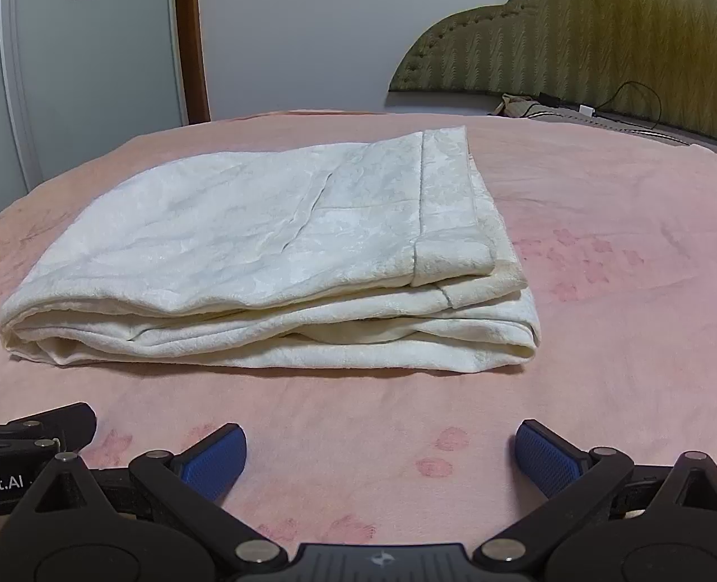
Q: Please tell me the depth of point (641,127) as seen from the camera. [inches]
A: approx. 43 in
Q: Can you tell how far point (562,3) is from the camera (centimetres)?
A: approx. 102 cm
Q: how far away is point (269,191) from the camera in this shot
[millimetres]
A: approx. 280 mm
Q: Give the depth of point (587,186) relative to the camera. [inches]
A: approx. 14 in
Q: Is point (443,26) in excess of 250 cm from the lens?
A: no
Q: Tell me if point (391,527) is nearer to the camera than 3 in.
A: no
